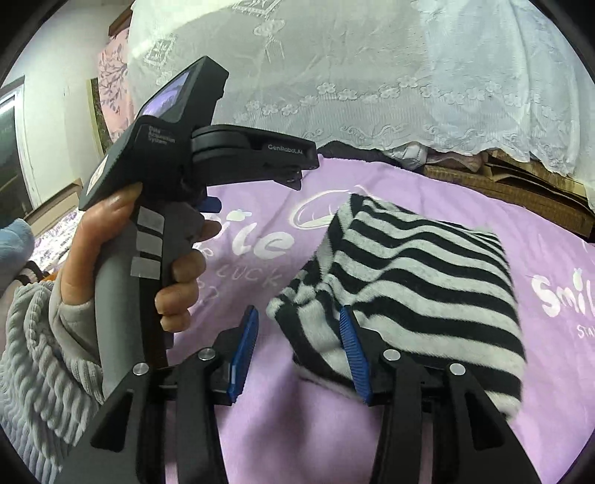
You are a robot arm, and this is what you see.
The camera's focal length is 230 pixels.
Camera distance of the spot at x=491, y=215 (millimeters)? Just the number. 281
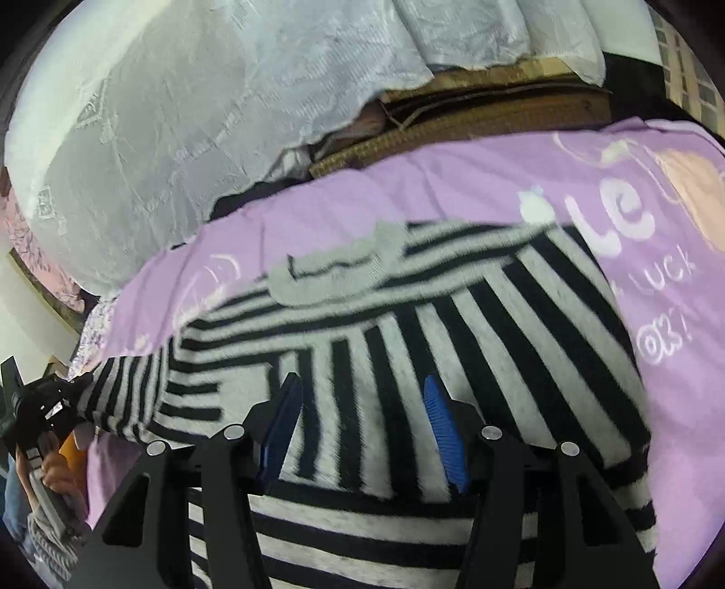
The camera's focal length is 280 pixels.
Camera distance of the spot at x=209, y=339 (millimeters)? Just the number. 286
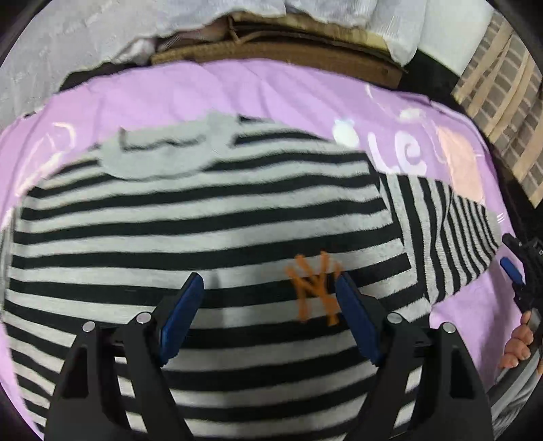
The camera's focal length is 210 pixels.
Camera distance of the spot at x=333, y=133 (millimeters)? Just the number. 209
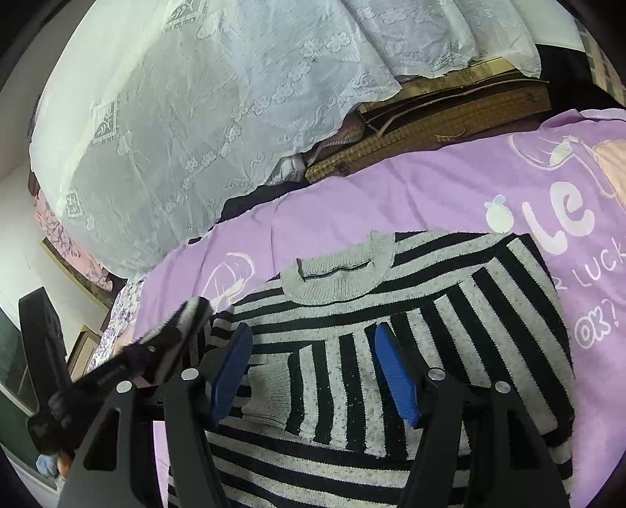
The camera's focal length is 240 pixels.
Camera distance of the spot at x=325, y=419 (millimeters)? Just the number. 171
